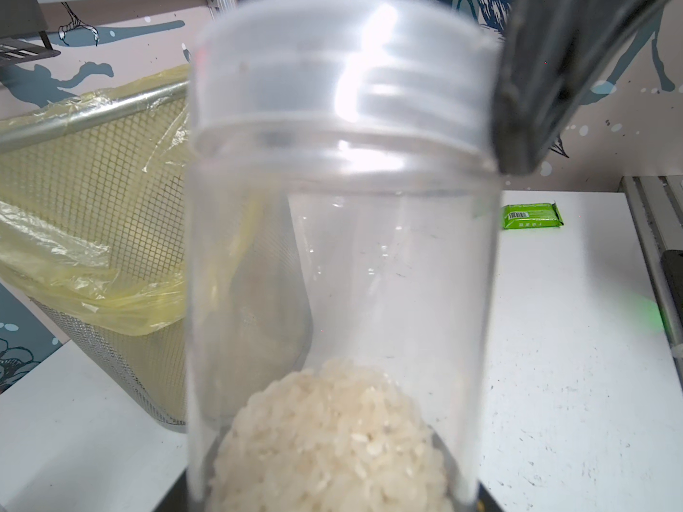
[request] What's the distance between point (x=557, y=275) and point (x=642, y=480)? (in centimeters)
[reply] 21.2 cm
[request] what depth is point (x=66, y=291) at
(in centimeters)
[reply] 18.9 cm
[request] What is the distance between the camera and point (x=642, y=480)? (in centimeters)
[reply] 23.8 cm
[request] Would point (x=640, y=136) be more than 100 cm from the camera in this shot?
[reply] no
